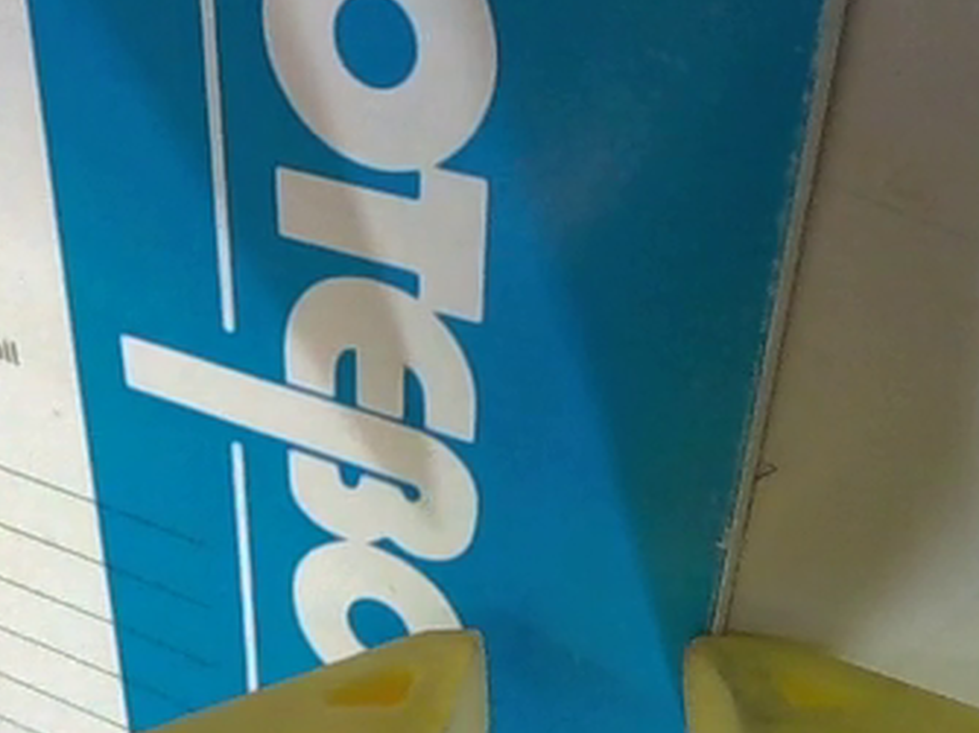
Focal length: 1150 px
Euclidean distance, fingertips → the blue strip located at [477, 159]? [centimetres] about 4.5 centimetres
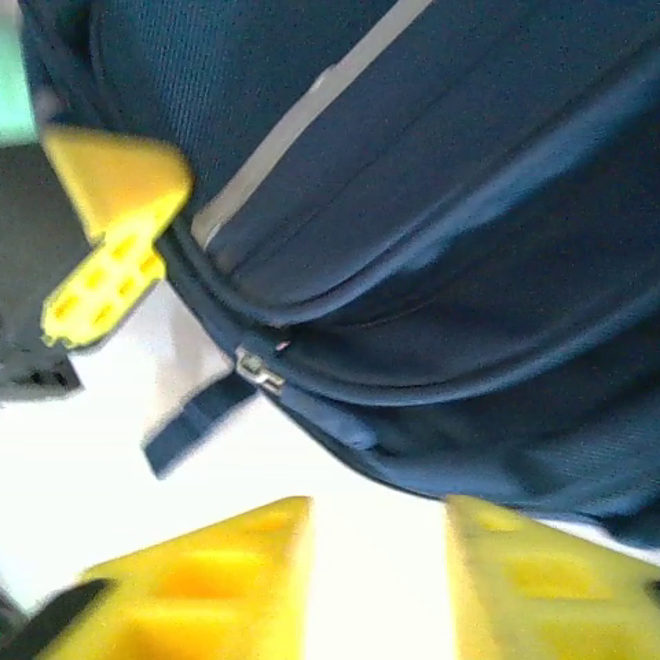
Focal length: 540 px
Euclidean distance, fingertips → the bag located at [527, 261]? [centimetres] about 8.1 centimetres
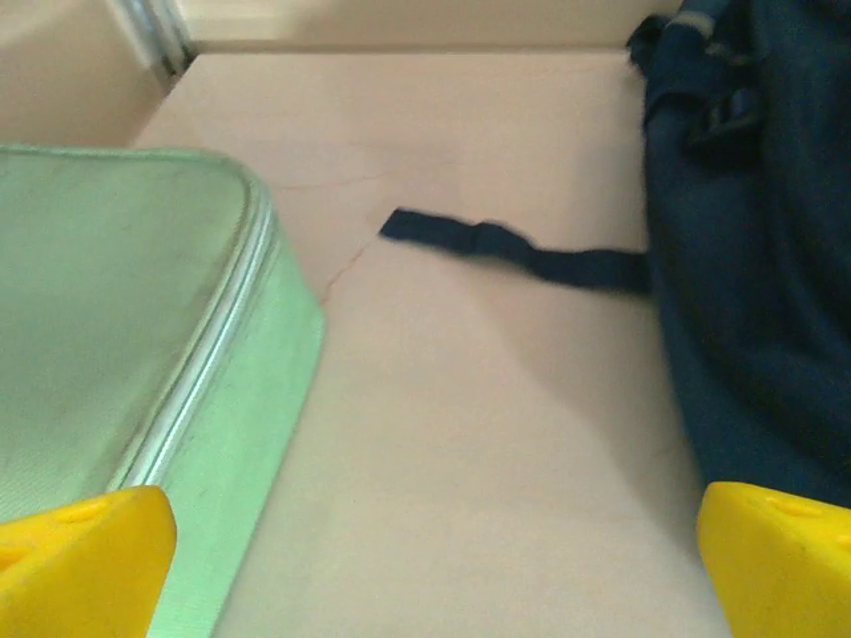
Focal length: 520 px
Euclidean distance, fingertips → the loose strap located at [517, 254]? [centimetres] about 21.9 centimetres
